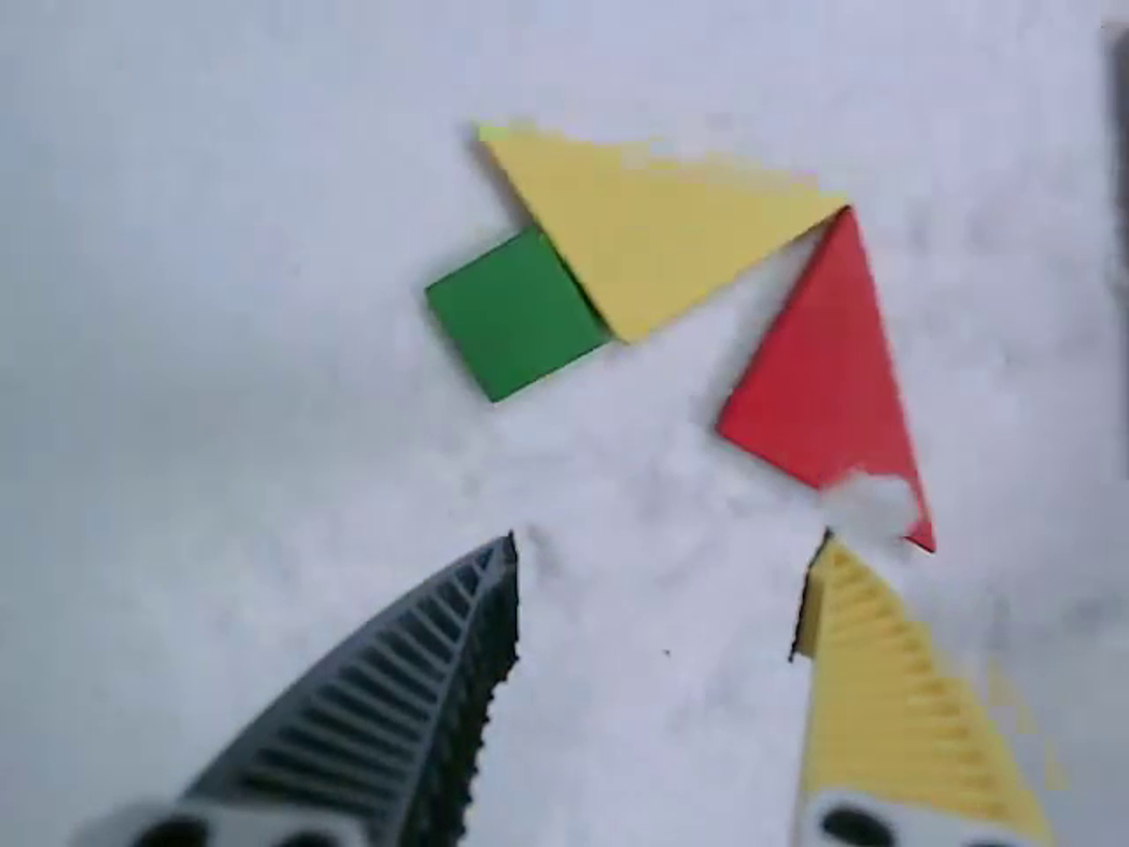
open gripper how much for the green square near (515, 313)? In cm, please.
4
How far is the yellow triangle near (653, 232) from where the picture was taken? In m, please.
0.20
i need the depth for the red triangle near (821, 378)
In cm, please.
21
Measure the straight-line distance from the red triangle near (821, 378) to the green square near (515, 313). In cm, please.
8
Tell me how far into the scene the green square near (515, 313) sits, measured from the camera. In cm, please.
21
